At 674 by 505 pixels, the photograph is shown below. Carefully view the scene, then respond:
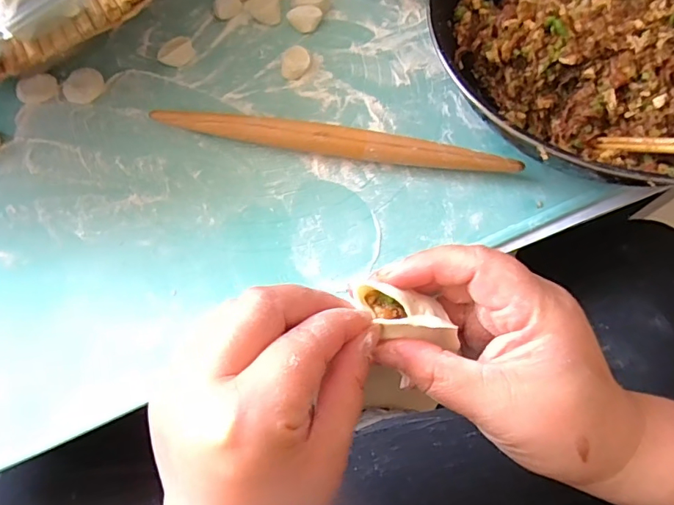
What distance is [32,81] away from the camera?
0.461 metres

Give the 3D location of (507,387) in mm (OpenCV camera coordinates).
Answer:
(67, 53, 188)

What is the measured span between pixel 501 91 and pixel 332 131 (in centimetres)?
16.0

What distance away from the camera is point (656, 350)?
0.397 metres

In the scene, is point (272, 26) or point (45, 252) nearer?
point (45, 252)

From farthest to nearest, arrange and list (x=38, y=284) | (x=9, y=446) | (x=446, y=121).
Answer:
(x=446, y=121) > (x=38, y=284) > (x=9, y=446)

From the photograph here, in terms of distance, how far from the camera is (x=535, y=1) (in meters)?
0.416

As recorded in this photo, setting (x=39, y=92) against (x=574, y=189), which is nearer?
(x=574, y=189)

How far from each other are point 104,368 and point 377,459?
22.2 centimetres

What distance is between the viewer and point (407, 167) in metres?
0.431

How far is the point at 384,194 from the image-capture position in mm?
423

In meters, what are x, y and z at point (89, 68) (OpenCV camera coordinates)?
(-0.241, -0.180, 0.469)

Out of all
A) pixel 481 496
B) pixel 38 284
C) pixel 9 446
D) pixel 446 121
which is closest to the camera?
pixel 481 496

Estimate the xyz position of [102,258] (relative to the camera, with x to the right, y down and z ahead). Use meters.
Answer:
(-0.198, 0.005, 0.405)

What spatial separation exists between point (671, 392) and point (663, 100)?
22.9 centimetres

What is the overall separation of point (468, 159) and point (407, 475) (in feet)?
0.845

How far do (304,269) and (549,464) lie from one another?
24.6cm

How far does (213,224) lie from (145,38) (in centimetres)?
22.2

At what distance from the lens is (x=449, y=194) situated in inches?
16.66

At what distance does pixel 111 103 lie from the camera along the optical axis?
45.8 centimetres

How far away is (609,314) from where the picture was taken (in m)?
0.432

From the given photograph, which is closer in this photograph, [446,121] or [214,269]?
[214,269]

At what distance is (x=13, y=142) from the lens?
0.448m
